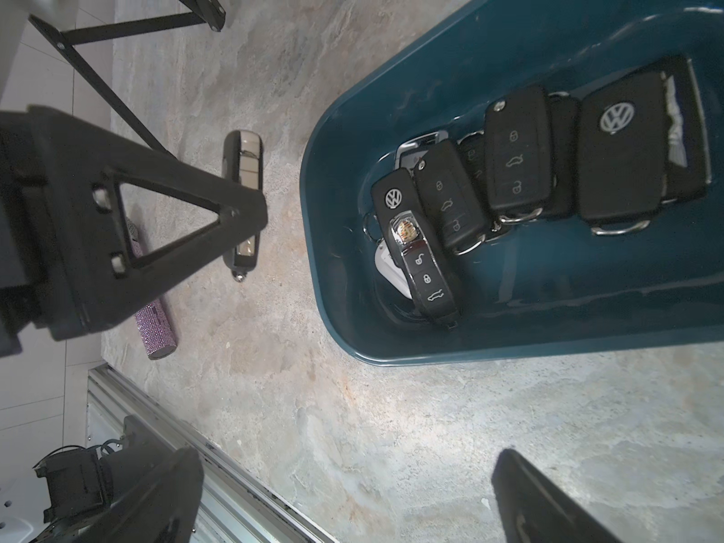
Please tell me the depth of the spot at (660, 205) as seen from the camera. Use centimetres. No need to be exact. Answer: 15 centimetres
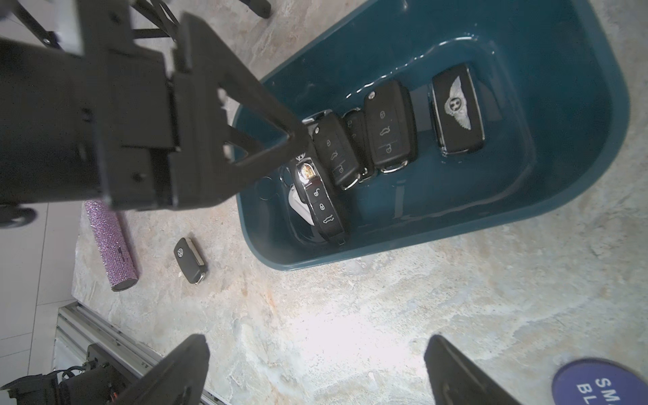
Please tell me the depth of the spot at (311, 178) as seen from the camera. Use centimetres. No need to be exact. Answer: 22 centimetres
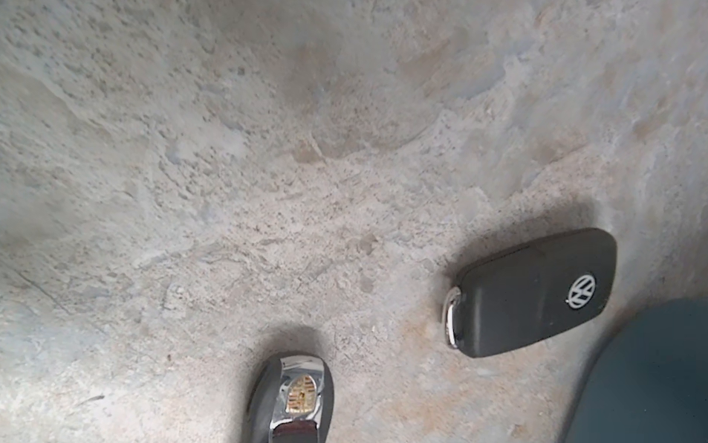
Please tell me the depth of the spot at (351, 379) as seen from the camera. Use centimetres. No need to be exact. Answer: 17 centimetres
